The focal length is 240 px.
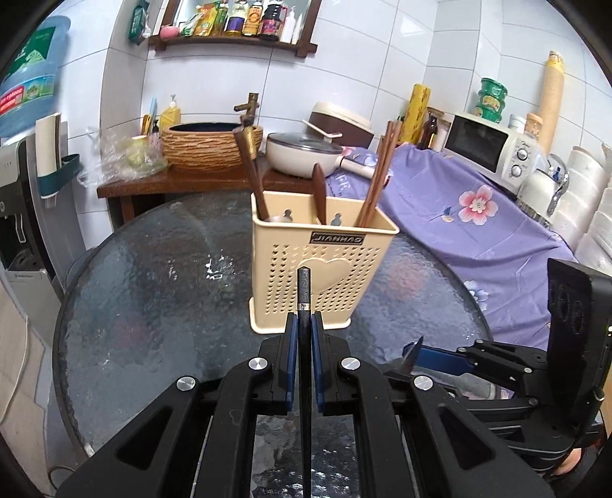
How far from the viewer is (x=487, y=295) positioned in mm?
565

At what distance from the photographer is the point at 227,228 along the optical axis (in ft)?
1.517

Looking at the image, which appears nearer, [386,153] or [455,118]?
[386,153]

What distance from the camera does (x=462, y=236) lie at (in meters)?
0.668

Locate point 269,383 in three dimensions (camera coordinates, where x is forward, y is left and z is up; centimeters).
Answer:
(7.4, 1.3, -4.4)

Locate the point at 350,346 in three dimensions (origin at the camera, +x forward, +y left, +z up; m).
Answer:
(0.289, -0.059, -0.115)

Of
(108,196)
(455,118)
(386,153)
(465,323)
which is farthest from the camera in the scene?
(455,118)

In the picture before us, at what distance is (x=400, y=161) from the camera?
98.3 cm

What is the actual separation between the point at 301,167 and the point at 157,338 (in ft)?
2.191

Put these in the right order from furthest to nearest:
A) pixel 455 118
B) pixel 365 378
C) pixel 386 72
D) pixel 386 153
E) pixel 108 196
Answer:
pixel 386 72 → pixel 455 118 → pixel 108 196 → pixel 386 153 → pixel 365 378

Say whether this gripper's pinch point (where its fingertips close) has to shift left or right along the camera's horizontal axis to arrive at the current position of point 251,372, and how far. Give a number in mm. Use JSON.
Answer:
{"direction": "left", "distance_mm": 19}

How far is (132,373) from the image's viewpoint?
18.7cm

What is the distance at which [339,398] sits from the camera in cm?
6.6

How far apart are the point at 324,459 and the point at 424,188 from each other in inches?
37.48

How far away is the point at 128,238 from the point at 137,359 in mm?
277

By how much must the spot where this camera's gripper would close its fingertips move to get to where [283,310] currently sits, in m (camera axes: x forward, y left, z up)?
(0.133, 0.025, -0.025)

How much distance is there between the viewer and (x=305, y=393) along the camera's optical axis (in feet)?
0.367

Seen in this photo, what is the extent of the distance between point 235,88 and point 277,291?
1.047 metres

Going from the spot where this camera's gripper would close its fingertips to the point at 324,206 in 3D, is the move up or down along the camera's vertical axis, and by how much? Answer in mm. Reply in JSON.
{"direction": "up", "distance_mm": 91}

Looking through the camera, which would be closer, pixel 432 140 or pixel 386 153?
pixel 386 153

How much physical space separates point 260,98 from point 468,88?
1050 millimetres

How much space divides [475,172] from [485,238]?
31.8cm

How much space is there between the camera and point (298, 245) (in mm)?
206

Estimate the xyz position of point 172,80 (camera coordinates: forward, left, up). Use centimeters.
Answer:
(70.5, 60.2, 80.2)

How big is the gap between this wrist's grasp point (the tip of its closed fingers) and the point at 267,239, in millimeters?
88

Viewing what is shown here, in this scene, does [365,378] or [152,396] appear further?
[152,396]

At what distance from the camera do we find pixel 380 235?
21.9 cm
